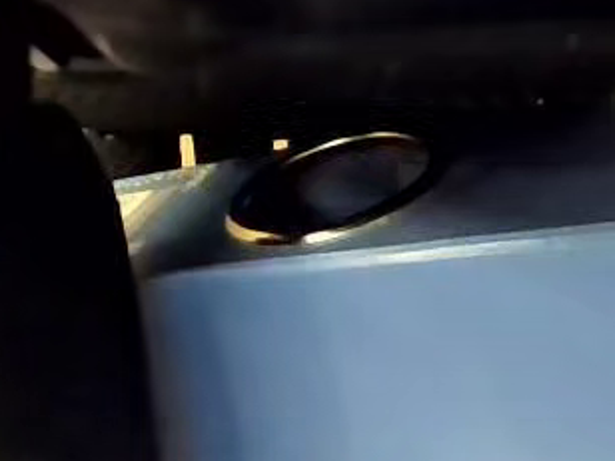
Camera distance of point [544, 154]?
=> 80 mm
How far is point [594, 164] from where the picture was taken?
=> 74 mm
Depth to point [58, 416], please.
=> 60 mm
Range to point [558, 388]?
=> 64 mm
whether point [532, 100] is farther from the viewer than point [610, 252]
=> yes
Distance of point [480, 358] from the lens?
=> 65 mm
